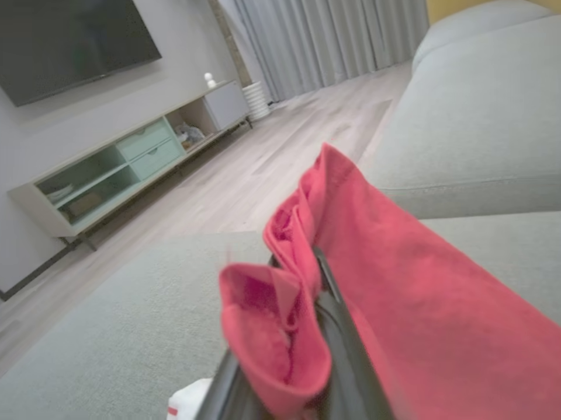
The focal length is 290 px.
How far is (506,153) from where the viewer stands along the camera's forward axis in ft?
1.252

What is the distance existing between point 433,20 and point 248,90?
5.882ft

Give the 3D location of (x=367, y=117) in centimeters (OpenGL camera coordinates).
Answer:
(57.4, 60.6, -191.1)

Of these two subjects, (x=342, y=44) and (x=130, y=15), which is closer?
(x=130, y=15)

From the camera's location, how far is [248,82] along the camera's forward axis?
3277 millimetres

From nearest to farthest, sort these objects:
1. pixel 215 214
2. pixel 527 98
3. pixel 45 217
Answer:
pixel 527 98 → pixel 215 214 → pixel 45 217

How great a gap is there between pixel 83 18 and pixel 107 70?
0.343 meters

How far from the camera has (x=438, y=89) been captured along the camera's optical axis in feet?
2.206

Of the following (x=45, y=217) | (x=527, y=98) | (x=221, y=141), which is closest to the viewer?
(x=527, y=98)

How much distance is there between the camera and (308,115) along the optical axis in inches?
103.44

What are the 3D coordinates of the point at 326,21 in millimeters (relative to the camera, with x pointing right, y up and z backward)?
(496, 2025, -3205)

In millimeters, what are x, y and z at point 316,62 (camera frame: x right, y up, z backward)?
(422, 1724, -3467)

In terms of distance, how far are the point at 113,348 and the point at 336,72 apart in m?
3.681

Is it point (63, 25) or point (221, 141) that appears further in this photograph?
point (221, 141)

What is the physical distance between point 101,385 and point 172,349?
7.8cm

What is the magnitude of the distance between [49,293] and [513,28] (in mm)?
2360

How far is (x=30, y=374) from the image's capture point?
1.117 ft

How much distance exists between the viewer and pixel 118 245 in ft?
5.711

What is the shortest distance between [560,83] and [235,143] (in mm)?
2530

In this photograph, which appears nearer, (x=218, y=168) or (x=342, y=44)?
(x=218, y=168)

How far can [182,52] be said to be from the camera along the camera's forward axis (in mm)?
2814

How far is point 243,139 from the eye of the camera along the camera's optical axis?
9.332 feet

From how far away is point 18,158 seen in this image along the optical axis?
1.805 metres
